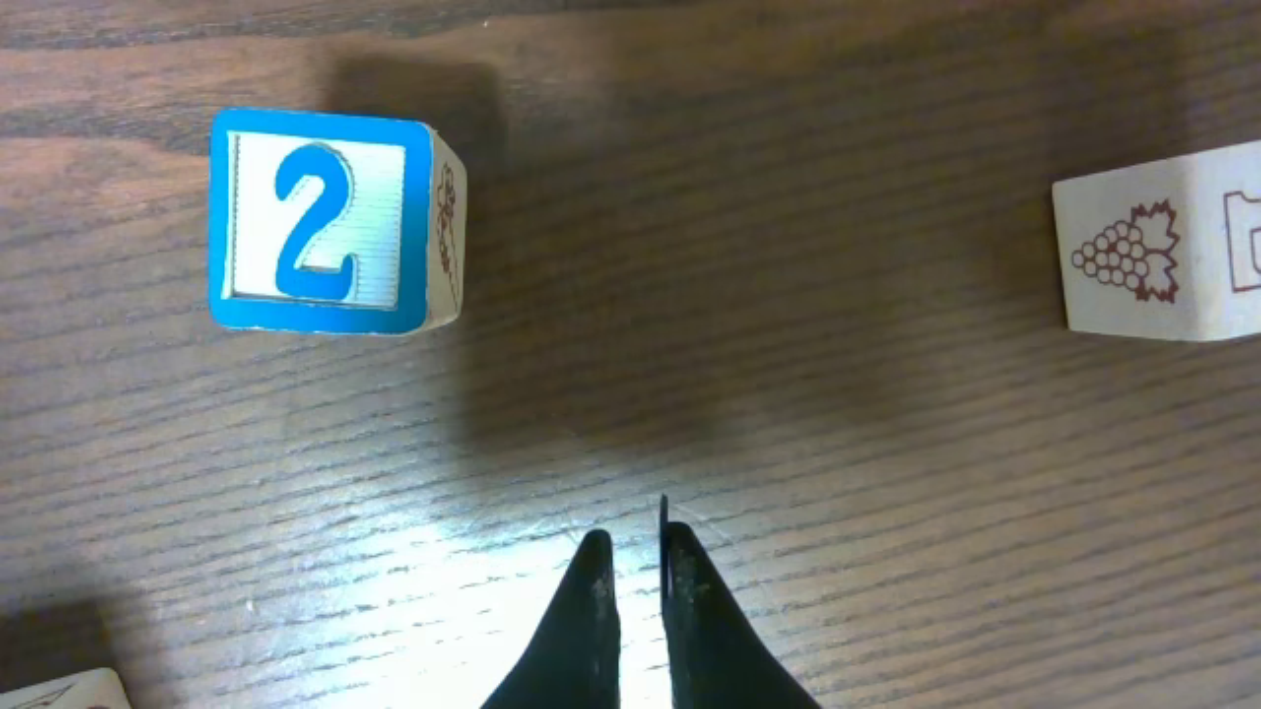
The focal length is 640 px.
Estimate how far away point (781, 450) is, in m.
0.127
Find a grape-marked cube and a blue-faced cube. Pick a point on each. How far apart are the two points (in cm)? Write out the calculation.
Grape-marked cube: pixel (1157, 219), depth ~ 10.4 cm
Blue-faced cube: pixel (339, 188), depth ~ 8.7 cm
Gap across the image ~ 12.6 cm
Depth gap = 10.4 - 8.7 = 1.7 cm
Straight-line distance = sqrt(gap across the image**2 + depth gap**2) = sqrt(12.6**2 + 1.7**2) = 12.7 cm
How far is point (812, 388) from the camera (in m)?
0.126
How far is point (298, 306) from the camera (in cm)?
8.8
